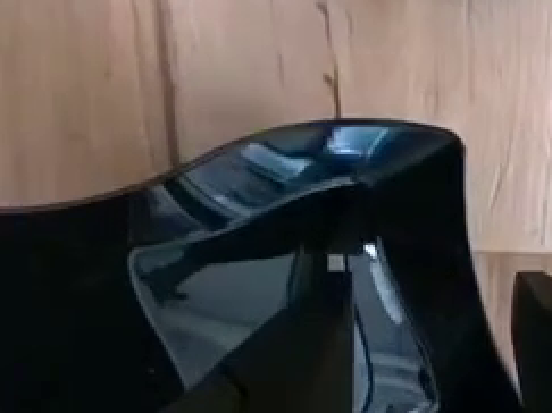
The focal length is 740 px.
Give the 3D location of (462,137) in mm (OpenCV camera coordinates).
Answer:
(37, -14, 142)

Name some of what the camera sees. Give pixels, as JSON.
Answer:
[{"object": "glossy black mini plate", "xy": [246, 298]}]

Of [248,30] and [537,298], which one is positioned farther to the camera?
[248,30]

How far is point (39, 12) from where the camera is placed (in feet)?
0.499

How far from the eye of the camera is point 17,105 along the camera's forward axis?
0.517ft

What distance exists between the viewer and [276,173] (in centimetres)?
12.3

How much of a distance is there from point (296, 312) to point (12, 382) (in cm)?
6.9

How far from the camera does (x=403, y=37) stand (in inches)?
5.51

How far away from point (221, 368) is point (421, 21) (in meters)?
0.088

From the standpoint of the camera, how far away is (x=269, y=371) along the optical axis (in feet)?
0.242

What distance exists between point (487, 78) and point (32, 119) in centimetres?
9.3

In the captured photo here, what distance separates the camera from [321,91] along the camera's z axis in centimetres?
14.5

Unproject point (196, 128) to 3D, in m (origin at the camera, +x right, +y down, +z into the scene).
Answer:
(-0.016, -0.016, 0.152)

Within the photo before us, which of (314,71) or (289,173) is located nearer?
(289,173)

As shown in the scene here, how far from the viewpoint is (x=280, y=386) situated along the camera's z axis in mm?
70

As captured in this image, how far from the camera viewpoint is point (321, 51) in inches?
5.65

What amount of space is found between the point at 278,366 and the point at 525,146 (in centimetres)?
8.7
